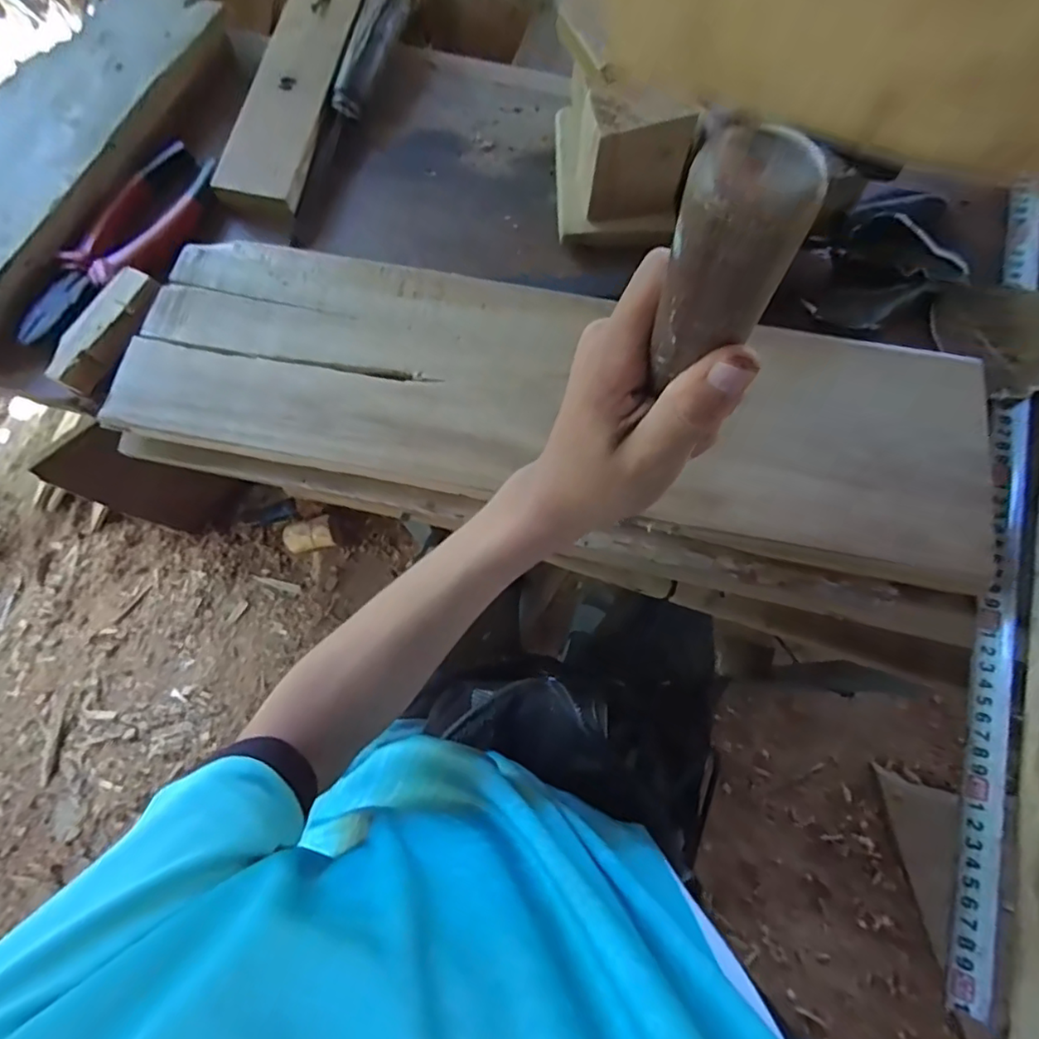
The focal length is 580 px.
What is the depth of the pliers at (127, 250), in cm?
41.5
